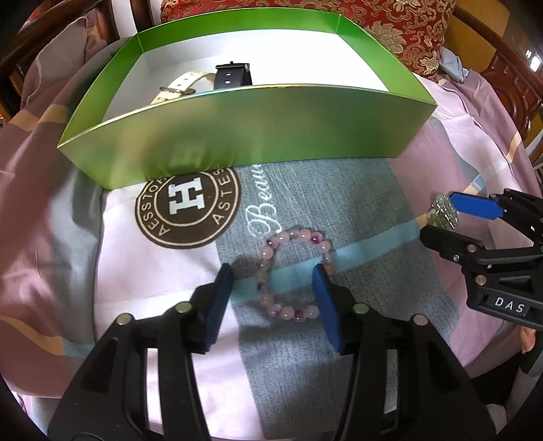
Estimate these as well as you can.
The estimated distance from the brown round logo at (188, 207) to point (356, 152) is 5.4 inches.
Seen from the camera, the cream strap at (180, 88) lies at a depth of 4.3 inches.
From where the picture was taken, point (321, 139) is about 5.4 inches away.
The distance of the green box at (238, 126) from the black watch at (234, 76) is about 1.4 inches.
Of the green box at (238, 126) and the brown round logo at (188, 207), the more remote from the camera is the brown round logo.
The depth of point (441, 267) is 4.9 inches.
Looking through the camera, point (356, 152) is about 6.2 inches away.
